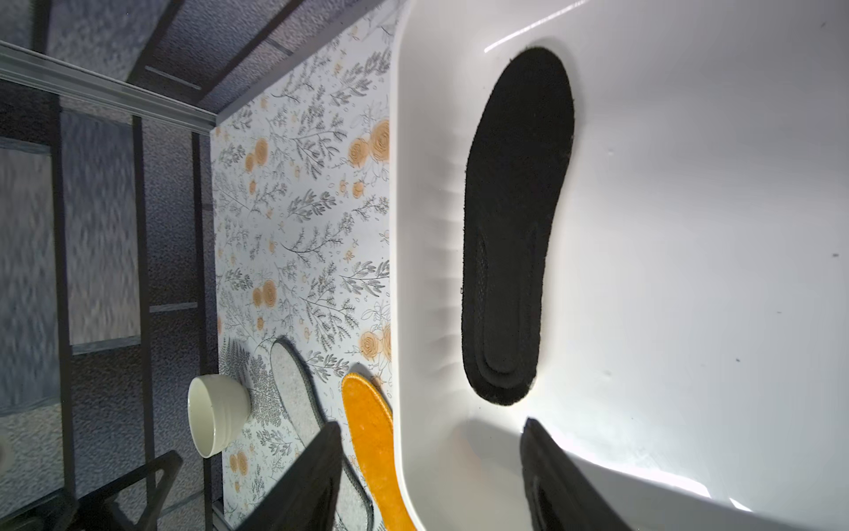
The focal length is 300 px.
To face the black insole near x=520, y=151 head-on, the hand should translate 2.5 inches right and 2.4 inches up.
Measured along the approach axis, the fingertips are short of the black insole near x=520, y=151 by 6.4 inches.
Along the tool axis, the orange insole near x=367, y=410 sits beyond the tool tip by 6.3 inches.
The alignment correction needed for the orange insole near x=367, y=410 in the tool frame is 2.7 inches left and 7.2 inches down.
